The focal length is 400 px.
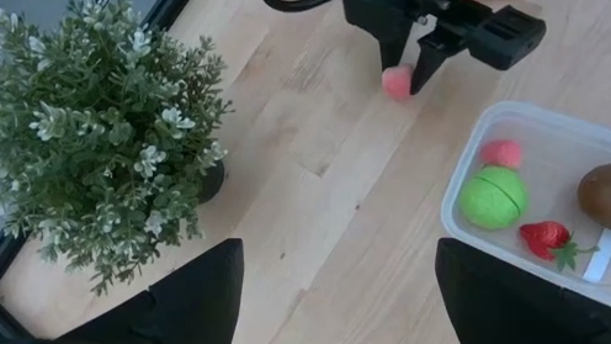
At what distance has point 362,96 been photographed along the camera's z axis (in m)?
0.403

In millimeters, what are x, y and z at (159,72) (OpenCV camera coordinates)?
(-106, -72, 293)

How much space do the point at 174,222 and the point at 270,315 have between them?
143 millimetres

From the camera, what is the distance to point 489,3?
0.398m

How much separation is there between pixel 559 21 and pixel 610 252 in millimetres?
215

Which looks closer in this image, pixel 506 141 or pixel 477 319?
pixel 477 319

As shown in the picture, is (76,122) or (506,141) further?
(506,141)

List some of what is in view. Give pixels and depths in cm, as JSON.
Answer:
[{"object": "strawberry", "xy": [545, 238], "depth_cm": 31.0}]

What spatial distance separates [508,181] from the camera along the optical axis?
1.036ft

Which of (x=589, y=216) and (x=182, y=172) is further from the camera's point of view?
(x=589, y=216)

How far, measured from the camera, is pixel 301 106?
415 millimetres

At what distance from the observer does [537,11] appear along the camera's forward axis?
1.263 feet

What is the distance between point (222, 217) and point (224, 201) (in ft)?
0.054

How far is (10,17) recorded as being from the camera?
0.237 meters

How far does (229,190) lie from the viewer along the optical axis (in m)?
0.410

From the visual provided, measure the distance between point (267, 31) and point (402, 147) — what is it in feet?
0.645

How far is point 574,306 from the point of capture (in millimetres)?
65

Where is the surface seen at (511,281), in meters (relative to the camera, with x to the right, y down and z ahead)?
(0.040, 0.021, 0.076)
